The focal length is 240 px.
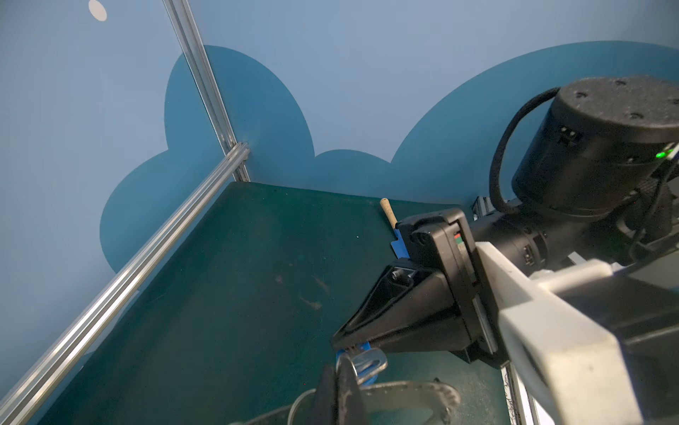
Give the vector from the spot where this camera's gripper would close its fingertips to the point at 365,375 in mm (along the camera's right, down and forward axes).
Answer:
(18, 20, 37)

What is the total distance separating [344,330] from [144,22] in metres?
0.628

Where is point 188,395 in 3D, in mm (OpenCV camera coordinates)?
(-240, 242, 390)

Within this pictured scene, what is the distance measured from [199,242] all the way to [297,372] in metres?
0.388

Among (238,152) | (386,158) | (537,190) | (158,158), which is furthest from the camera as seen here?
(238,152)

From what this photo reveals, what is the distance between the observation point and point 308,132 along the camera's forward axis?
2.055 ft

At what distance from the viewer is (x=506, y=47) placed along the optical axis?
1.402ft

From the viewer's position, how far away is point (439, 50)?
45.0cm

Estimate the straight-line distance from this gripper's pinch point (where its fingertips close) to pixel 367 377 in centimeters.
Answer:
4.7

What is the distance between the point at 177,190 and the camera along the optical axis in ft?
1.845

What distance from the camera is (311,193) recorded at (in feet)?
2.291

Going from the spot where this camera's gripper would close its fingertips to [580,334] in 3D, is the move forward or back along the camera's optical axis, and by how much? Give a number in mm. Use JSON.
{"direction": "back", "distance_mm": 27}

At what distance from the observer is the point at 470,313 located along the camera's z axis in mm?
136

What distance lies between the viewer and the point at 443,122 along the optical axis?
0.537 meters

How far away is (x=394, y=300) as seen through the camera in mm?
142

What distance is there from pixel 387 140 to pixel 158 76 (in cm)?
50.4

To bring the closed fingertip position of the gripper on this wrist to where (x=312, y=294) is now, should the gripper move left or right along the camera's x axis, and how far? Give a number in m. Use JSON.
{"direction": "left", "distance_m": 0.046}

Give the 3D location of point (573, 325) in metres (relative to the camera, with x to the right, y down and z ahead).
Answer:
(0.071, 0.024, 0.071)

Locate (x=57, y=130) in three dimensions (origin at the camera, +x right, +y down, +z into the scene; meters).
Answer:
(-0.411, -0.149, 0.354)

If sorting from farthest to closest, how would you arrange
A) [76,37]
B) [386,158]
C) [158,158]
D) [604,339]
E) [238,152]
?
[238,152]
[386,158]
[158,158]
[76,37]
[604,339]

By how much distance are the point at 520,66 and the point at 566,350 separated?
572 millimetres

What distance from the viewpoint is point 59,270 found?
37.7cm

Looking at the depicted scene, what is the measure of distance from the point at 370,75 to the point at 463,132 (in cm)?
24.1

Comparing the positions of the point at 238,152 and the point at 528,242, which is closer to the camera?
the point at 528,242

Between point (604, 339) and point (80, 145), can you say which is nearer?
point (604, 339)

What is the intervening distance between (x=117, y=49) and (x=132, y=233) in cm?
30.2

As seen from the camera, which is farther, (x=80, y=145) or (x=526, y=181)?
(x=80, y=145)
